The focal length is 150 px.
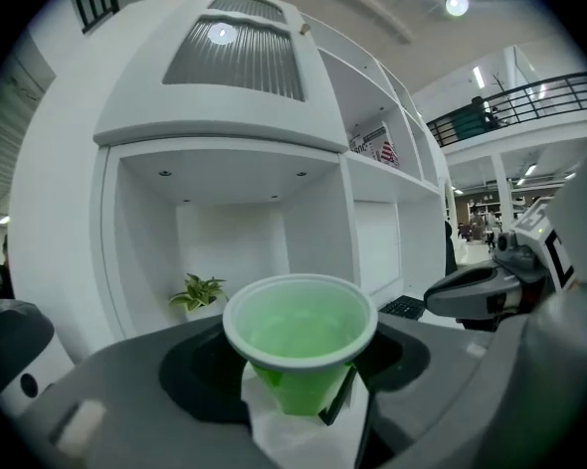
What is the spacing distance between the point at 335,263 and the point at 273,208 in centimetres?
26.7

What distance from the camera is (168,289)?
0.177m

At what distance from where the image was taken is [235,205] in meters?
0.383

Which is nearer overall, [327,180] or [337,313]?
[337,313]

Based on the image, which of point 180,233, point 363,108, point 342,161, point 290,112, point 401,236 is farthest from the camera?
point 401,236

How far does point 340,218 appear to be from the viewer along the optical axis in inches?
7.93

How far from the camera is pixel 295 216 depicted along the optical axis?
31.3 centimetres

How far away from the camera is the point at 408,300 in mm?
557

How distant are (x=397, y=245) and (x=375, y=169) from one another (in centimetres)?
64.0

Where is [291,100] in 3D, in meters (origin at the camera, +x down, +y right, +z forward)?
(-0.161, -0.003, 0.146)

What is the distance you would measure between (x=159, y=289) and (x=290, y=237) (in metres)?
0.269

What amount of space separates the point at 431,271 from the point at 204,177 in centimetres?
93.5

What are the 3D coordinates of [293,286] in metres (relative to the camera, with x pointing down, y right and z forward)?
(0.037, 0.000, 0.104)

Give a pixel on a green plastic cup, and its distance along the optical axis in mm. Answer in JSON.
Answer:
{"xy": [300, 344], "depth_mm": 98}

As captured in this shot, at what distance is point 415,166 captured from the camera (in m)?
0.383

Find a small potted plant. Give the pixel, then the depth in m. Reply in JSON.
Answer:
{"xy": [196, 294], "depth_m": 0.196}

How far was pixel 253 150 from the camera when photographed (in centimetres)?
13.8

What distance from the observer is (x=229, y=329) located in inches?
2.53

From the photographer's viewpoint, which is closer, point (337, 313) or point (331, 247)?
point (337, 313)
